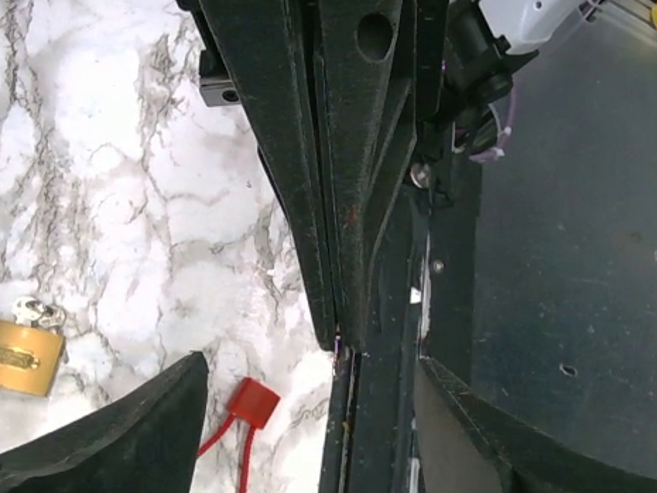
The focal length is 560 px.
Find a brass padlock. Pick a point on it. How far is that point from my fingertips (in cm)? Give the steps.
Where the fingertips would meet: pixel (310, 373), depth ≈ 14.9 cm
Brass padlock: pixel (12, 356), depth ≈ 37.9 cm
Forward = object depth - fingertip depth = 37.9 - 14.9 = 23.0 cm
Right of the fingertips ≈ -21.6 cm
Down from the fingertips ≈ 1.8 cm
Total distance = √(forward² + right² + down²) = √(23.0² + (-21.6)² + 1.8²) = 31.6 cm
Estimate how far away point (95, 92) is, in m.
0.459
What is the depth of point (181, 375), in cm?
12.8
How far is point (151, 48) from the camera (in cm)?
48.8
